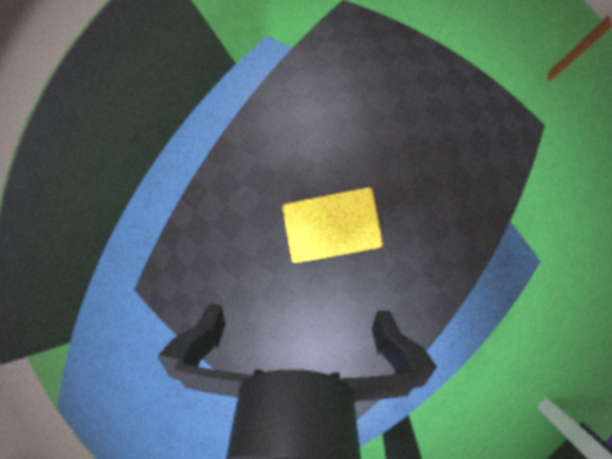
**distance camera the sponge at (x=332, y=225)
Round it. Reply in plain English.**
Roughly 10 inches from the viewpoint.

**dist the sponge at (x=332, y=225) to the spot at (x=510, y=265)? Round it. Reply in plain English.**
My estimate is 10 inches.

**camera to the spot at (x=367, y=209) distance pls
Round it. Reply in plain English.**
It's 10 inches away.

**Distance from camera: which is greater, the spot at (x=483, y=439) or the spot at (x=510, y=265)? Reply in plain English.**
The spot at (x=483, y=439).

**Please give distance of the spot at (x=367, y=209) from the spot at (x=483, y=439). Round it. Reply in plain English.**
Approximately 75 inches.

